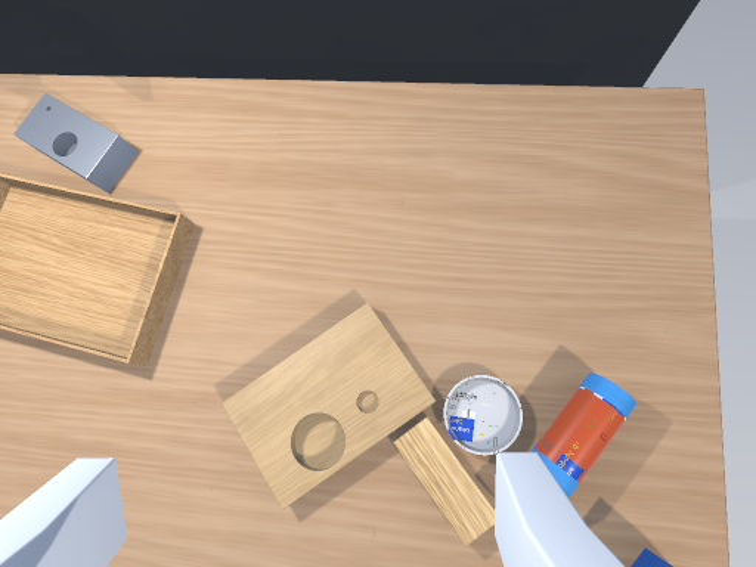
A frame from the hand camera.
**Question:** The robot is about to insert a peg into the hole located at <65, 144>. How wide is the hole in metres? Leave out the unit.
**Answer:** 0.027

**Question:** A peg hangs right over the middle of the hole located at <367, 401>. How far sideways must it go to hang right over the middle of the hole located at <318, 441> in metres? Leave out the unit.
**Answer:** 0.055

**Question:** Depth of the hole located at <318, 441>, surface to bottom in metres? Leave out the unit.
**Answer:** 0.015

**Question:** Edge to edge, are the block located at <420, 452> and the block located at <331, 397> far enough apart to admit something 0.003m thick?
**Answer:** yes

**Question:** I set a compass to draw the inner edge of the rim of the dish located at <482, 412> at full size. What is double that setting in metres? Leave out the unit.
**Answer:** 0.063

